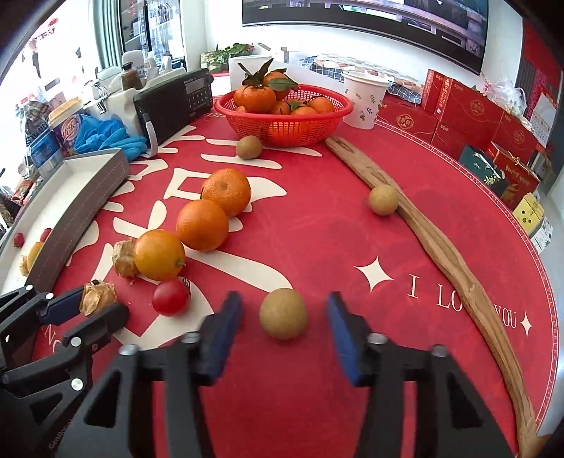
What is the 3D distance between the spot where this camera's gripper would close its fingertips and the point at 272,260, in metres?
0.03

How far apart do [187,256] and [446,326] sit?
0.19m

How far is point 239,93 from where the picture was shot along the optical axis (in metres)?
0.23

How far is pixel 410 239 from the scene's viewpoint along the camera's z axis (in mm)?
159

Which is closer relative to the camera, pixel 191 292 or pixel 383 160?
pixel 191 292

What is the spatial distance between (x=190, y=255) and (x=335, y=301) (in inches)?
4.12

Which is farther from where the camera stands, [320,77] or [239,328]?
[320,77]

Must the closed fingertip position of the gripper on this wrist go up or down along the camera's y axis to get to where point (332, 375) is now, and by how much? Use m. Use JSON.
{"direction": "down", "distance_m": 0.038}

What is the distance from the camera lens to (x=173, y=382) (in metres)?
0.05

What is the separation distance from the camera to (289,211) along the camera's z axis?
0.575ft

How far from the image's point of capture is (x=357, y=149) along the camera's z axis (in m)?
0.23

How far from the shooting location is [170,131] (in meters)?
0.27

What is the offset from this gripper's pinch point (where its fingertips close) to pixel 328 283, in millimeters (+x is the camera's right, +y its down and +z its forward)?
(27, -9, 8)

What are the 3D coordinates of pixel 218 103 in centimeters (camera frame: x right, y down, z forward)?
(-7.9, -16.6, 21.7)

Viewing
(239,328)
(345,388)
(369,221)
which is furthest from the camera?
(369,221)

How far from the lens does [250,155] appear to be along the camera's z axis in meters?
0.21

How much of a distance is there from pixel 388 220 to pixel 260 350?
143mm

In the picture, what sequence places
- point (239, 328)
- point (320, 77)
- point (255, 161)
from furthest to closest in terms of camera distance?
1. point (320, 77)
2. point (255, 161)
3. point (239, 328)

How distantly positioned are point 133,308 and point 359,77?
35.5 centimetres

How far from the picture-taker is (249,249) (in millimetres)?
152

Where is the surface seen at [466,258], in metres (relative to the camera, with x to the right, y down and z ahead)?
(0.167, 0.016, 0.146)

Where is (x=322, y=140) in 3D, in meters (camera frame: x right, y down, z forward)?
(0.049, -0.127, 0.252)

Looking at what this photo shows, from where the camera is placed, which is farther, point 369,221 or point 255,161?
point 255,161

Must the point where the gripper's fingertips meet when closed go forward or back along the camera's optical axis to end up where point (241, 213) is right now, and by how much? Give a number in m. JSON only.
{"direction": "forward", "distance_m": 0.044}

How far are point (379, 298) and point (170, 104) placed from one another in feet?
1.14

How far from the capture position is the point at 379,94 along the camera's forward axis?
23.7 cm

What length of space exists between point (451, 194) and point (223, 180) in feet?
0.83
